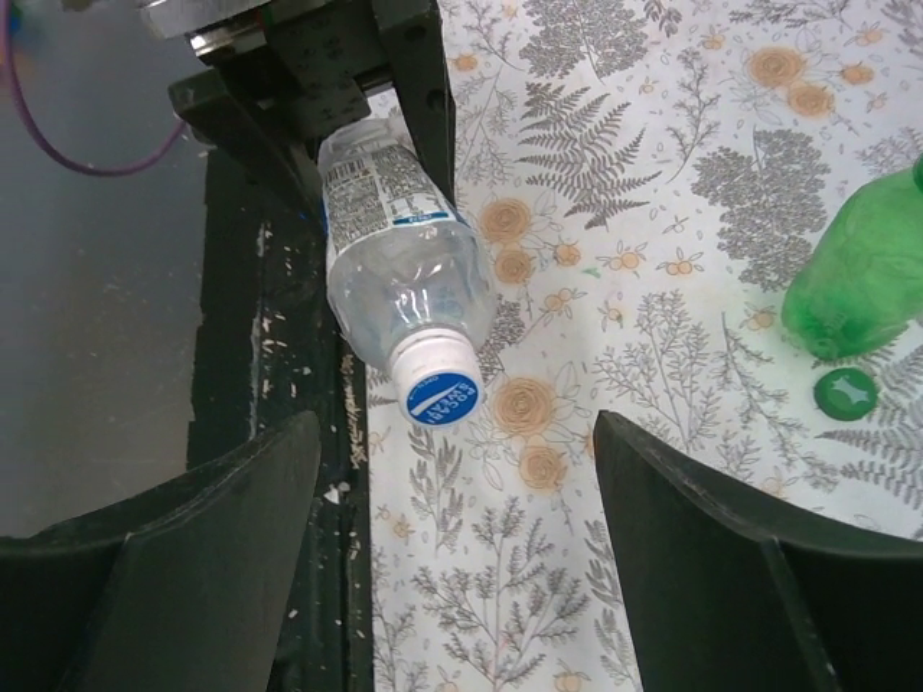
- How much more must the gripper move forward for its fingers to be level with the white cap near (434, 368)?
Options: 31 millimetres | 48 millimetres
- 31 millimetres
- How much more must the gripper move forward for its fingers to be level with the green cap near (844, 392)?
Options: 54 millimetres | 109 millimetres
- 109 millimetres
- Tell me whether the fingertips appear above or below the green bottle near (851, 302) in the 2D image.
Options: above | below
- below
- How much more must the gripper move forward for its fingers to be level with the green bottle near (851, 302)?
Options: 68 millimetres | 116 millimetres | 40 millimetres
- 116 millimetres
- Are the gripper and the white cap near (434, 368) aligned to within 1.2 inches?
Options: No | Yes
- Yes
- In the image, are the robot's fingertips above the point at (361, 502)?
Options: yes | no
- yes
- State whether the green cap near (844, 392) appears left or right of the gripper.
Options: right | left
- right
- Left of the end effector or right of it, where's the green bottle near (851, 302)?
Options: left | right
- right
